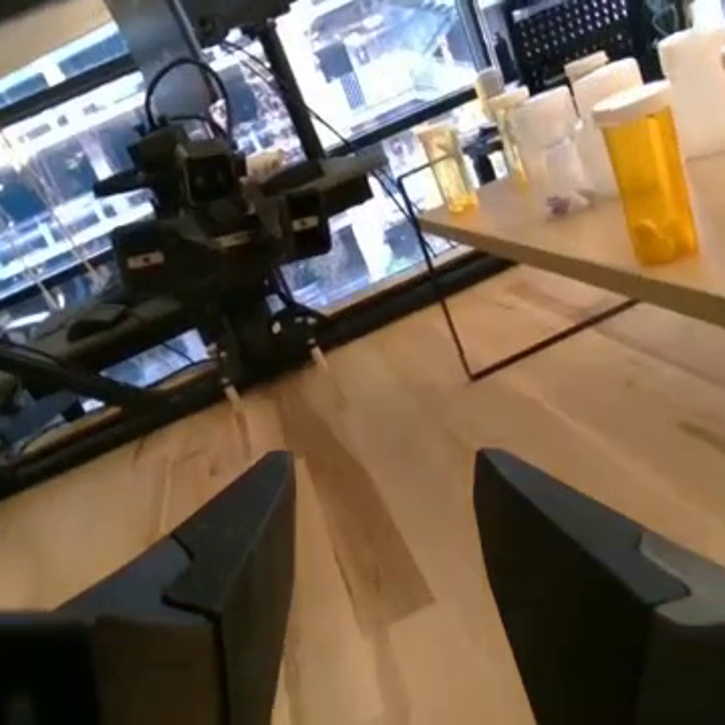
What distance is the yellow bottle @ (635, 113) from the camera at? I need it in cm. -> 21.9
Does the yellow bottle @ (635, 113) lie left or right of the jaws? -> right
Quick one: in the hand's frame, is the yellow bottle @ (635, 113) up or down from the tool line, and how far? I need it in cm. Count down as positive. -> -5.8
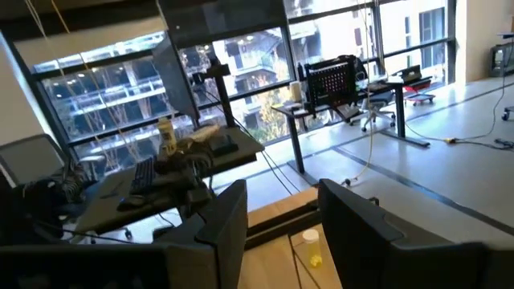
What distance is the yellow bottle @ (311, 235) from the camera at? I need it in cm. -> 43.0
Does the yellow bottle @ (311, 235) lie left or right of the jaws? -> right
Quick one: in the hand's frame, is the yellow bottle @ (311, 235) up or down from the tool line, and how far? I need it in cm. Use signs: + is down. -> 23.6
